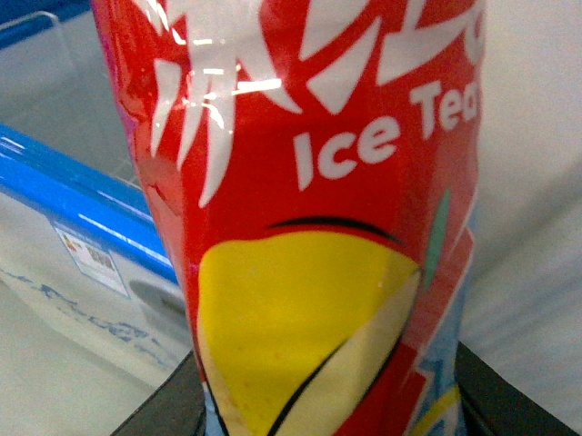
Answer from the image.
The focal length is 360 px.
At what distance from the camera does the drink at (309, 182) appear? 60mm
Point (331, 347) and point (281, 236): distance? 21mm
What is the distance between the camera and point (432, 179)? 65mm
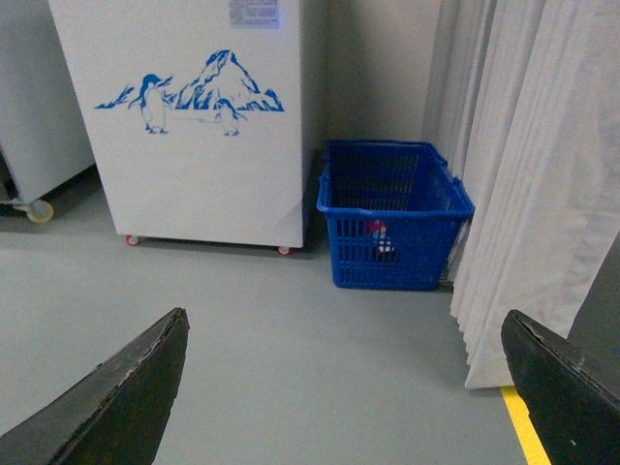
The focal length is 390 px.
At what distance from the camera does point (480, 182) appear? 755mm
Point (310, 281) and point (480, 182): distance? 458mm
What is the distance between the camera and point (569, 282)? 579mm
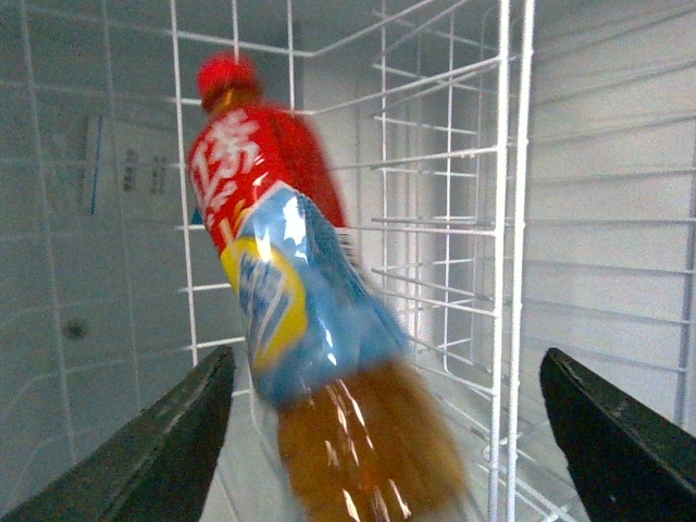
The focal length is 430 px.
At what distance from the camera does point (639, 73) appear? 343mm
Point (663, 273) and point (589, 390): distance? 323mm
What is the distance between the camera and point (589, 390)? 84mm
